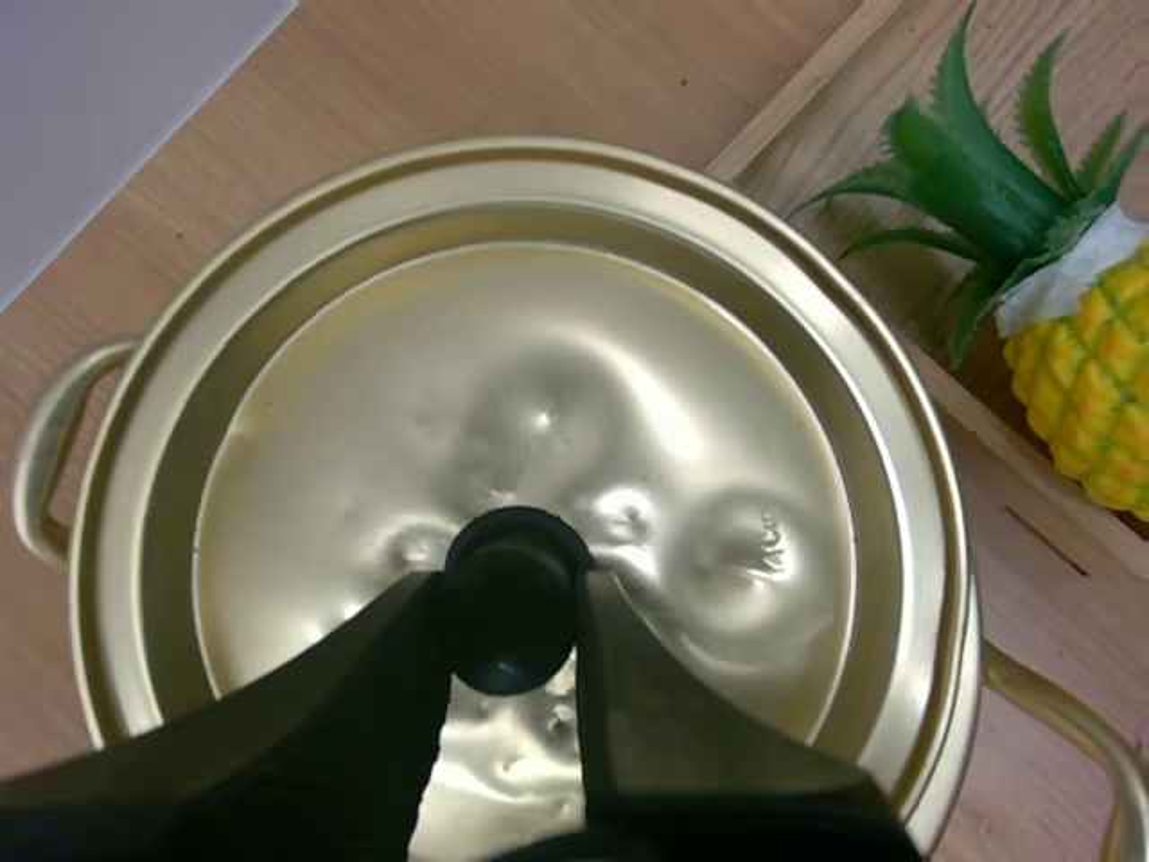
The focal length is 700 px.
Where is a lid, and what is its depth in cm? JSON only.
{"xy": [564, 327], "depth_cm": 14.0}
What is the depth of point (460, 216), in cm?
13.6
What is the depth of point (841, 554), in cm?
13.8
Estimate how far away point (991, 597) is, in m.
0.204
